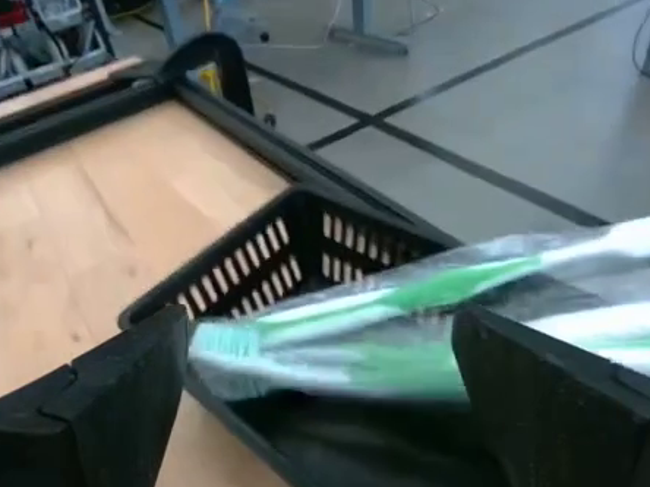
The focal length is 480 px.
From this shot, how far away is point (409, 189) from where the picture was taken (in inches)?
67.71

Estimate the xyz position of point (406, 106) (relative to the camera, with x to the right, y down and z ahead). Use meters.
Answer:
(0.366, -0.634, 2.222)

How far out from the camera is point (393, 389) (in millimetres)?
159

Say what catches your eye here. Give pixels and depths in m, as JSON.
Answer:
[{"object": "wrapped green toothbrush", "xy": [417, 306], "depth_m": 0.174}]

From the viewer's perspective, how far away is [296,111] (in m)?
2.32

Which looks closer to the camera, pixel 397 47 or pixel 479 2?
pixel 397 47

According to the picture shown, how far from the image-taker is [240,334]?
0.585ft

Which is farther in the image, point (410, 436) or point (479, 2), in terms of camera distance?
point (479, 2)

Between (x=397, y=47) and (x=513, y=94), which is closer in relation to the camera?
(x=513, y=94)

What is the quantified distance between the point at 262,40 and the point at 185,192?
3226mm

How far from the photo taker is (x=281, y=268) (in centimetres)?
23.6

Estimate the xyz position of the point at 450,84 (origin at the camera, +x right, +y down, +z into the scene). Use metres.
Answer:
(0.600, -0.776, 2.365)

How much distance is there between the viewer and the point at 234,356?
17.0 cm

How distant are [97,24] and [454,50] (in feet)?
6.07

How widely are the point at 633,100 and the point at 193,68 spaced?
83.19 inches

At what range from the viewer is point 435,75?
245.9 centimetres

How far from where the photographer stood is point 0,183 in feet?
1.25

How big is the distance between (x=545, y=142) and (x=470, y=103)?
1.439 feet
